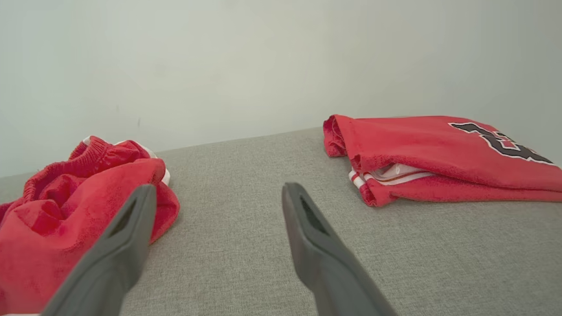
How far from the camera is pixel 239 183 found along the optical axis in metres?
0.343

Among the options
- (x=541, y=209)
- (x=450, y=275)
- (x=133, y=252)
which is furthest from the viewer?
(x=541, y=209)

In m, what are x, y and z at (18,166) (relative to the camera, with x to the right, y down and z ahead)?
(-0.548, 0.017, 0.583)

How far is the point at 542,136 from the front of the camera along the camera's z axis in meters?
0.773

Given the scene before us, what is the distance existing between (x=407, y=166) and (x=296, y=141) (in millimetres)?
163

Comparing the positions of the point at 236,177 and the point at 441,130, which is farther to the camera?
the point at 441,130

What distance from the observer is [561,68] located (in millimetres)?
705

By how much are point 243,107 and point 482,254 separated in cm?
46.0

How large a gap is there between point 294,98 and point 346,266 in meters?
0.568

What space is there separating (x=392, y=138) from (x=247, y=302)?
0.229 m

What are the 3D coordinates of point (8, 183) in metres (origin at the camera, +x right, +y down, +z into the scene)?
(-0.385, 0.037, 0.392)

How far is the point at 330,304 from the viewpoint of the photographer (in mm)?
77

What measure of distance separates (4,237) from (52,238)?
27 mm

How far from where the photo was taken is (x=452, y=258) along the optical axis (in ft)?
0.822

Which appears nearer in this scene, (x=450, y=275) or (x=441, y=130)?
(x=450, y=275)

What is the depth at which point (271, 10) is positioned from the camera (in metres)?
0.555

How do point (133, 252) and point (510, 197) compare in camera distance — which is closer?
point (133, 252)

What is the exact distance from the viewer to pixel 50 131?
567 mm

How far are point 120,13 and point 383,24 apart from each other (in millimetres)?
464

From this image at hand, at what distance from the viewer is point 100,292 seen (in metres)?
0.063

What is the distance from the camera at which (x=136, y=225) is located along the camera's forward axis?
0.269ft

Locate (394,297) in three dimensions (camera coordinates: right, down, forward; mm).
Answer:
(74, 92, 223)

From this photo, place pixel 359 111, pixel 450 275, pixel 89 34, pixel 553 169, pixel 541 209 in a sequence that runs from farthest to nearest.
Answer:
pixel 359 111, pixel 89 34, pixel 553 169, pixel 541 209, pixel 450 275
